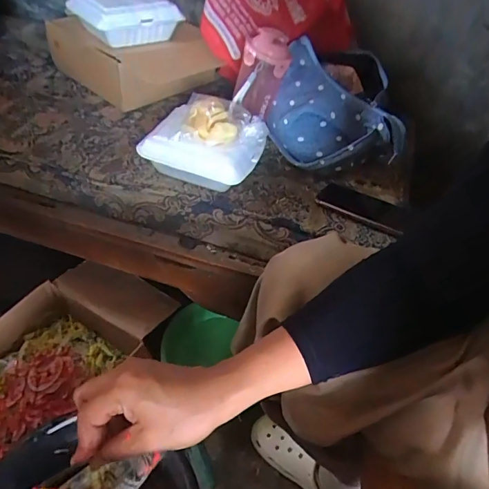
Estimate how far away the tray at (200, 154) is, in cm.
67.4
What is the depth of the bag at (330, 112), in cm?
76.3
